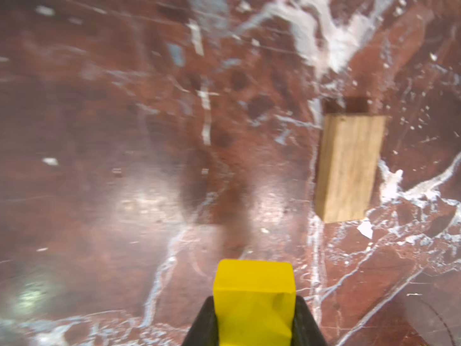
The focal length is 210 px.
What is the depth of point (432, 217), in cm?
16.8
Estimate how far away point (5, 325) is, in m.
0.127
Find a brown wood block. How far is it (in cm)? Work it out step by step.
Location: (354, 134)
Edge pixels: (341, 220), (356, 114)
Size in the image = sqrt((356 - 341)**2 + (220 - 114)**2) = 107 px
Actual size ~ 5.9 cm
Distance = focal length * actual size / size in the image = 210 * 5.9 / 107 = 11.6 cm
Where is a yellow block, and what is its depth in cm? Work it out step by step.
Location: (253, 287)
Edge pixels: (217, 318), (292, 318)
Size in the image = 292 - 217 = 75 px
Actual size ~ 2.9 cm
Distance = focal length * actual size / size in the image = 210 * 2.9 / 75 = 8.1 cm
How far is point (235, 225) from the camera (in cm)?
13.5
